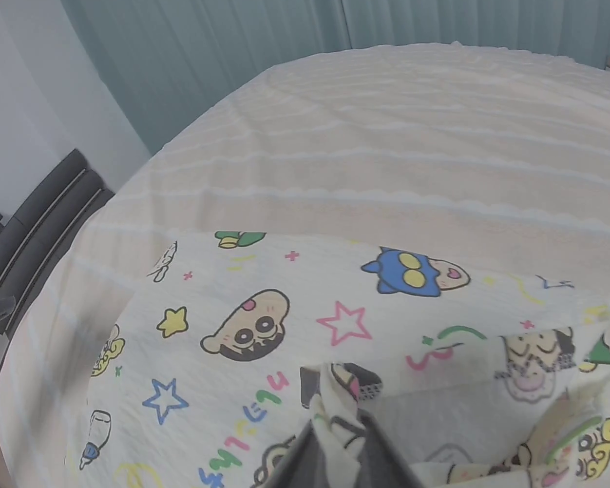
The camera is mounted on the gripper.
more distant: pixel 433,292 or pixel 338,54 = pixel 338,54
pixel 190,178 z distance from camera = 15 inches
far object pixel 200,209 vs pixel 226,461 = pixel 200,209
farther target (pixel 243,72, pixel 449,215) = pixel 243,72
